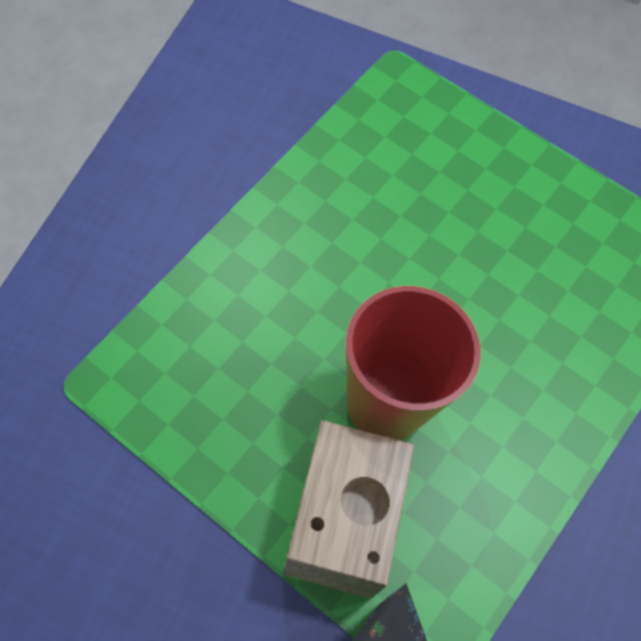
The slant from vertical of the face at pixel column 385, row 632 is 22 deg.
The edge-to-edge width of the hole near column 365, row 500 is 2.4cm.
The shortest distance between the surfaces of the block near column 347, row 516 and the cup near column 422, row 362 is 0.8cm.
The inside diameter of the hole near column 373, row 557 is 0.6cm.
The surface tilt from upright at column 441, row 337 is 7 deg.
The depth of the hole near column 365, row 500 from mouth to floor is 1.7cm.
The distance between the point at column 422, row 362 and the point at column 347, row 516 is 9.8cm.
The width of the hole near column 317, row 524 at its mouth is 0.7cm.
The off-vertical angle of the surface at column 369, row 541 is 90 deg.
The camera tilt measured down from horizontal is 65 deg.
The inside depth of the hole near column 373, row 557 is 0.9cm.
